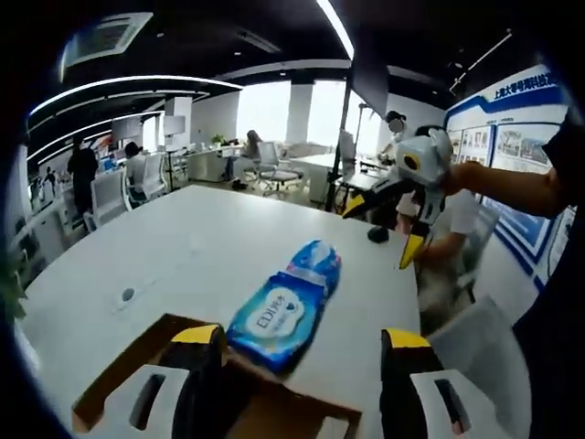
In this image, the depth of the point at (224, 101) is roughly 3.97 m.
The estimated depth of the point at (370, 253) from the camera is 0.55 m.
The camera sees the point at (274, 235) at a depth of 0.59 m.
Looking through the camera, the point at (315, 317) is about 0.31 m away.
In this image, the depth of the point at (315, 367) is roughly 0.25 m.
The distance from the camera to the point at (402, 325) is 0.33 m.
